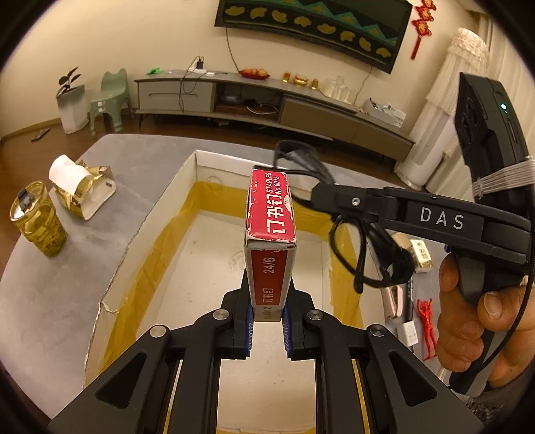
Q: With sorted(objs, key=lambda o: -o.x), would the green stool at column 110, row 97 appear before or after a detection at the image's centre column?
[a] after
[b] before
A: [a]
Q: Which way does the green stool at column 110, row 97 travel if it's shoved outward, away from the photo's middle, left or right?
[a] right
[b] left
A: [b]
